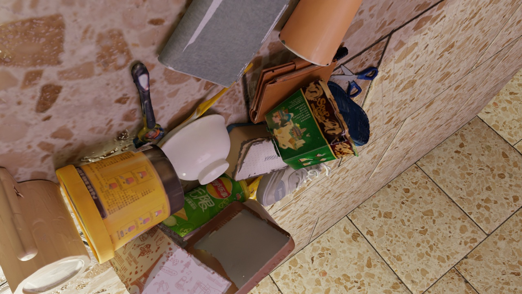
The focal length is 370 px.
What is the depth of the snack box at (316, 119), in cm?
57.3
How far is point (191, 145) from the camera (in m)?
0.512
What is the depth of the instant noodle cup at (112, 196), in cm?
45.4
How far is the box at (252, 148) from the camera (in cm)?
66.6
